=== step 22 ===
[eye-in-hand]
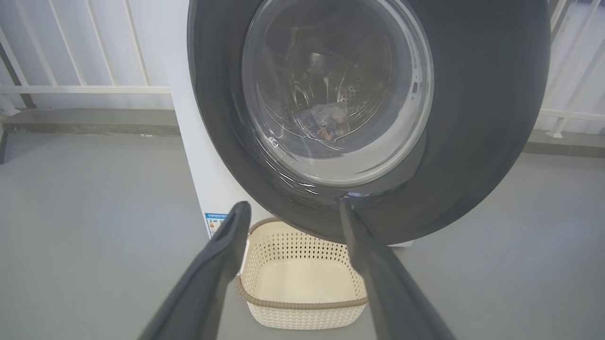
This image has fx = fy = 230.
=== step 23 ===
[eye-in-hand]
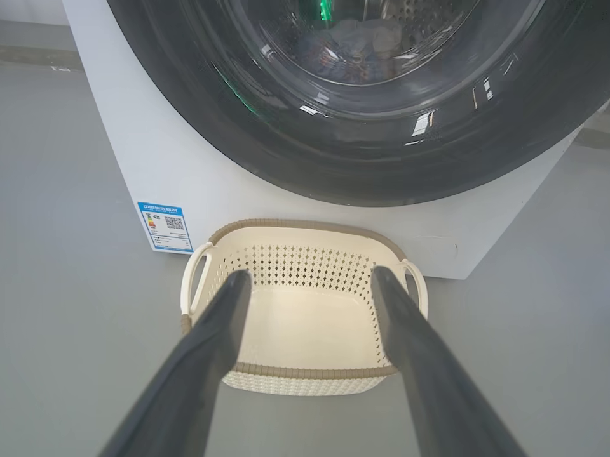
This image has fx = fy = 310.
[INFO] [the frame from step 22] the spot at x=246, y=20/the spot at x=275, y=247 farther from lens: the spot at x=275, y=247
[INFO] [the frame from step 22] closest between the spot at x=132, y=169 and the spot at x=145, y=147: the spot at x=132, y=169
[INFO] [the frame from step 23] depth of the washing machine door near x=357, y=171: 0.362 m
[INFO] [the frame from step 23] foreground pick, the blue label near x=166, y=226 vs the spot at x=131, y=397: the spot at x=131, y=397
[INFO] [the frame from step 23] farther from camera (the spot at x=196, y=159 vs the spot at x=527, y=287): the spot at x=527, y=287
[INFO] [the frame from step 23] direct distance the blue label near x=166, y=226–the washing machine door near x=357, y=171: 0.322 m
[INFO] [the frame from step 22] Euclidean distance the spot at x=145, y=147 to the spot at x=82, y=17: 0.607 m
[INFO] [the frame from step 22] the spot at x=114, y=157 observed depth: 0.990 m
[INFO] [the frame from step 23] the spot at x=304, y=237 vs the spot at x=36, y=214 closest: the spot at x=304, y=237
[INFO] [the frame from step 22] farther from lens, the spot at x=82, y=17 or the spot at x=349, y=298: the spot at x=82, y=17
